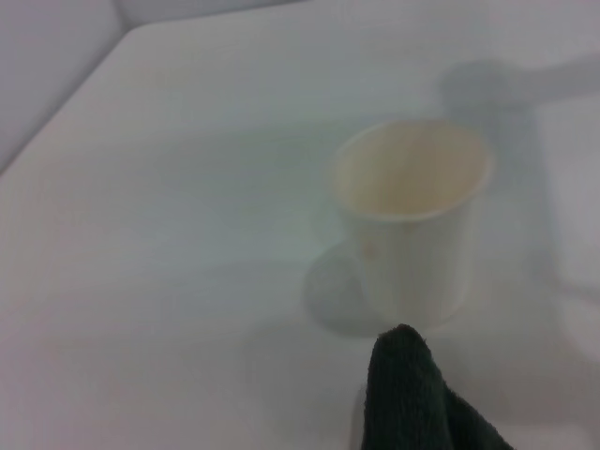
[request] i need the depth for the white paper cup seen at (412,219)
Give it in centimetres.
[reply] 22.8
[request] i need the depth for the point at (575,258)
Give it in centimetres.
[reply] 30.0
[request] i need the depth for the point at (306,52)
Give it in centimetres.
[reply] 55.3
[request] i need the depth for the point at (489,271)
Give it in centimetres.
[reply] 30.3
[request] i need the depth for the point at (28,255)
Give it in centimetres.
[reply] 38.6
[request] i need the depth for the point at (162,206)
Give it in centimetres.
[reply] 40.2
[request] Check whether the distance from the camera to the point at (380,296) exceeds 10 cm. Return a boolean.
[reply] True
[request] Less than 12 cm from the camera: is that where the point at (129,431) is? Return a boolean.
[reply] False
